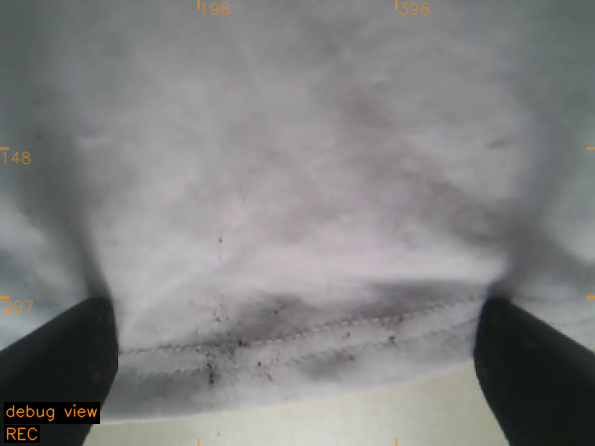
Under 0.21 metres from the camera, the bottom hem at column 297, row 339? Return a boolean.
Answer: true
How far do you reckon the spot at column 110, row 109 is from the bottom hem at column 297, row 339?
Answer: Around 0.073 metres.
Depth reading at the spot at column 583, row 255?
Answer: 0.112 metres from the camera.
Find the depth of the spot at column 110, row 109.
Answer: Around 0.101 metres.
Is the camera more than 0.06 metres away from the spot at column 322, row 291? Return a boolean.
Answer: true
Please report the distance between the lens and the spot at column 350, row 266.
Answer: The camera is 0.114 metres from the spot at column 350, row 266.
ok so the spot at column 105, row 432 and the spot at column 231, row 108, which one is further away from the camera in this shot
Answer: Looks like the spot at column 105, row 432.
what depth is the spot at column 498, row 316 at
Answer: Around 0.110 metres.
